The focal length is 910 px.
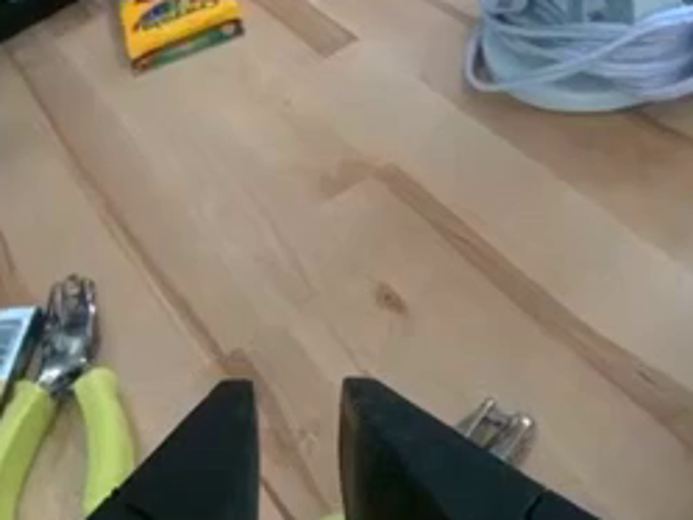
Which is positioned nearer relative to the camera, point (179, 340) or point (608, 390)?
point (608, 390)

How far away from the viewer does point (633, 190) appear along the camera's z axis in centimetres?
39.2

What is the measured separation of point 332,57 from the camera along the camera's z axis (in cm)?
50.4

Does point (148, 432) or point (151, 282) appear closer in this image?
point (148, 432)

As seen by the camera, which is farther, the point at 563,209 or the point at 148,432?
the point at 563,209

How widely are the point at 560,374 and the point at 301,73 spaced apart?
0.24 m

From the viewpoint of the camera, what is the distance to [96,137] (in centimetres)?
50.4

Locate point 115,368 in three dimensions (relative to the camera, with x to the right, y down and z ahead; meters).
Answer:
(-0.101, 0.047, 0.384)

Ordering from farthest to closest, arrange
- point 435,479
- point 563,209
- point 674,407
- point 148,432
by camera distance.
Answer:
1. point 563,209
2. point 148,432
3. point 674,407
4. point 435,479

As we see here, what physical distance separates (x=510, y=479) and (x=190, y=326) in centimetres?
32.3

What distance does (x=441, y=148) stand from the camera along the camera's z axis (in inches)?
17.14

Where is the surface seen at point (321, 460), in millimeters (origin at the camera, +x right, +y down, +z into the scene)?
(-10, 74, 334)

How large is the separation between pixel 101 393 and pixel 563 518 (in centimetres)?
30.2

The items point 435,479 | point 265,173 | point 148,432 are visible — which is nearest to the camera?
point 435,479

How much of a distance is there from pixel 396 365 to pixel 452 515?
0.28 metres

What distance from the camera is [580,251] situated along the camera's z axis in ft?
1.23

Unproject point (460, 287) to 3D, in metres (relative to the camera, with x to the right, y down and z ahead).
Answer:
(0.045, 0.011, 0.376)

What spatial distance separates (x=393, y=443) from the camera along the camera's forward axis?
0.09 m

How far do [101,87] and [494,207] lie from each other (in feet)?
0.87

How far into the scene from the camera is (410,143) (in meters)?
0.44

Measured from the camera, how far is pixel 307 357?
0.37 meters

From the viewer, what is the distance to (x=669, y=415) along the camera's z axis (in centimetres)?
32.0

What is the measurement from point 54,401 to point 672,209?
0.858 feet
